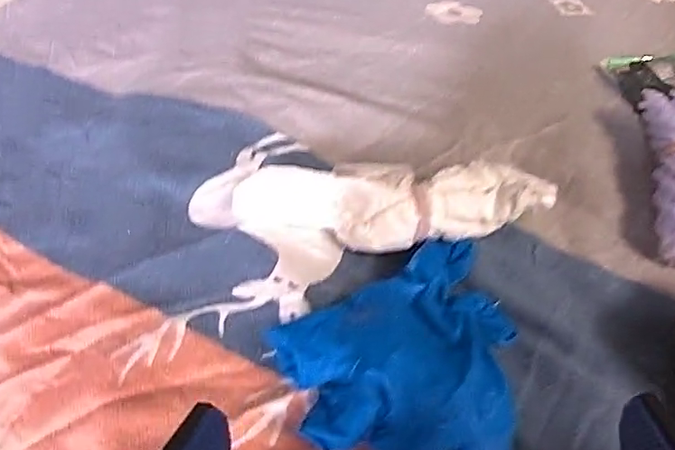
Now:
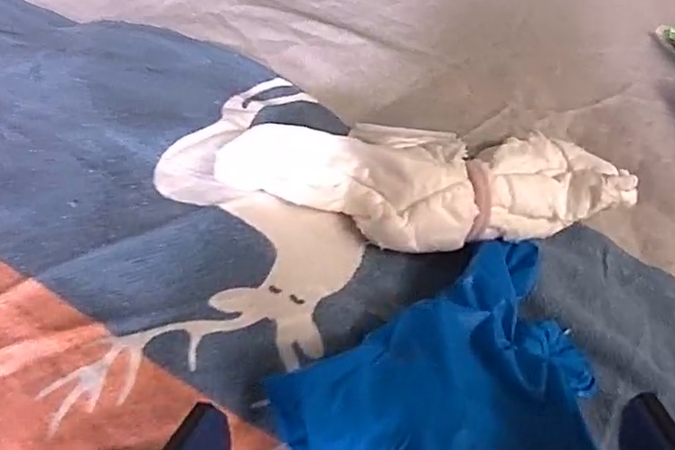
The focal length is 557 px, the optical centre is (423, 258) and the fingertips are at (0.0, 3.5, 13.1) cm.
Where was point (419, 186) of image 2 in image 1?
[376, 203]
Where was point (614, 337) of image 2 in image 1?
[534, 306]
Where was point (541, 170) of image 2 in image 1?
[474, 186]
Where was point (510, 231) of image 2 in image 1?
[448, 233]
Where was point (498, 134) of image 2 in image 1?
[448, 163]
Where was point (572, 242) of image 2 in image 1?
[506, 241]
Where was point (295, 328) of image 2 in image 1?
[292, 304]
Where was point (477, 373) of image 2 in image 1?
[415, 324]
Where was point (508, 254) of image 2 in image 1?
[449, 250]
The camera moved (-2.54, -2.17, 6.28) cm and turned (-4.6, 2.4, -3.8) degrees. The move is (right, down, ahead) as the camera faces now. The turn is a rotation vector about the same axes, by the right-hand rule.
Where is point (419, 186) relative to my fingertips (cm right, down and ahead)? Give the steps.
Match in image 1: (376, 203)
Lens distortion: small
Without the rotation = (376, 203) rotated by (4.6, -2.4, 3.8) degrees = (357, 153)
Disparity in x = 357 - 419 = -62 px
Pixels from centre = 357 - 423 = -66 px
Depth = (focal length × move right - pixels from centre × move ahead) / disparity = (557 × (-2.54) - (-66) × 6.28) / (-62) = (-1414.78 - (-414.48)) / (-62) = -1000.3 / (-62) = 16.1 cm
Right of the camera = (x - centre x) × depth / focal length = (419 - 423) × 16.1 / 557 = -0.1 cm
Down from the camera = (y - centre y) × depth / focal length = (186 - 258) × 16.1 / 557 = -2.1 cm
From the fingertips = (right, down, depth) - fingertips = (-0.1, -2.1, 16.1) - (0.0, 3.5, 13.1) = (-0.1, -5.6, 3.0) cm
Would the fingertips close on that exact spot? no
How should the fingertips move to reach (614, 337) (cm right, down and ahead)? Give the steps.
Match in image 1: (534, 306)
Lens distortion: small
Without the rotation = (534, 306) rotated by (4.6, -2.4, 3.8) degrees = (508, 267)
Disparity in x = 508 - 614 = -106 px
Pixels from centre = 508 - 423 = 85 px
Depth = (focal length × move right - pixels from centre × move ahead) / disparity = (557 × (-2.54) - 85 × 6.28) / (-106) = (-1414.78 - 533.8) / (-106) = -1948.58 / (-106) = 18.4 cm
Right of the camera ≈ 6.6 cm
Down from the camera ≈ 2.7 cm
From the fingertips = (right, down, depth) - fingertips = (6.6, 2.7, 18.4) - (0.0, 3.5, 13.1) = (6.6, -0.8, 5.3) cm
Would the fingertips close on that exact spot? no
